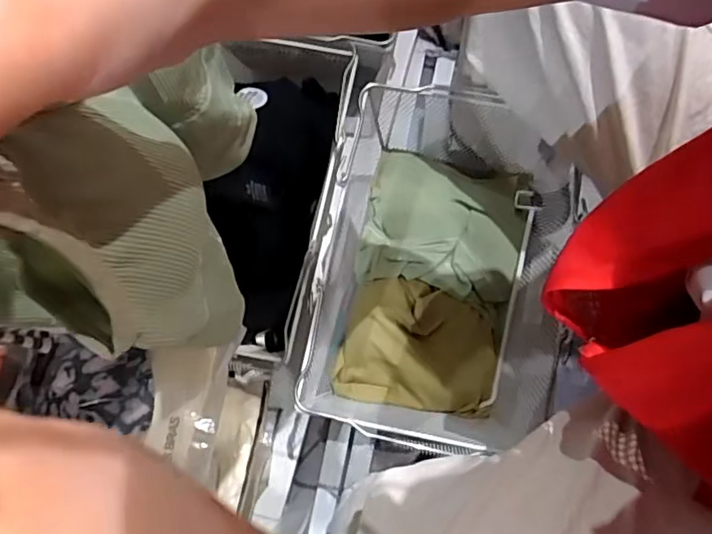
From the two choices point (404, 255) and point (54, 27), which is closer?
point (54, 27)

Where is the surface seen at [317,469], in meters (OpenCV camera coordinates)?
(-0.053, 0.276, 0.781)

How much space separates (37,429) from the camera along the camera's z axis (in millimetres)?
114

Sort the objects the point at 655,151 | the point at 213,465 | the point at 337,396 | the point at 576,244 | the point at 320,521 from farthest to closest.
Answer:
the point at 320,521 → the point at 337,396 → the point at 213,465 → the point at 655,151 → the point at 576,244

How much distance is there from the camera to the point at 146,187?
0.232 metres

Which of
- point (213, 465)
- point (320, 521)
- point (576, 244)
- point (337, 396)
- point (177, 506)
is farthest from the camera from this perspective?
point (320, 521)

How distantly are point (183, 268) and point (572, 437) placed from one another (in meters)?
0.311

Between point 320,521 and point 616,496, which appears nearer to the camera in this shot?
point 616,496

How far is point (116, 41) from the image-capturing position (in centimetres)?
13.5

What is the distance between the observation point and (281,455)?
68.6cm

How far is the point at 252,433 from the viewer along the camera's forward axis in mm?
536

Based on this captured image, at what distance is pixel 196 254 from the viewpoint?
13.02 inches

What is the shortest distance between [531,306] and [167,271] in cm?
42.8

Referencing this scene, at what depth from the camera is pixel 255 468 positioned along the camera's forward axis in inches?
21.72

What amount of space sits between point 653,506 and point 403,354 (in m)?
0.296

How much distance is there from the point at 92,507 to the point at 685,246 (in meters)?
0.287

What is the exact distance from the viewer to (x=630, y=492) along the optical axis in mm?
371

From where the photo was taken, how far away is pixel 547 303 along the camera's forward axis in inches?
14.12

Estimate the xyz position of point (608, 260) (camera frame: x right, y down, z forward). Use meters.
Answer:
(0.142, -0.004, 0.321)

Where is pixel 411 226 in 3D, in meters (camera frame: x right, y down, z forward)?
(0.064, -0.046, 0.654)

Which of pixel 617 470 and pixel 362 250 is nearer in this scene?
pixel 617 470

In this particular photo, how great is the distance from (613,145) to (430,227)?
22.6 centimetres

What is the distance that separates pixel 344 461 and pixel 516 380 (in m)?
0.260
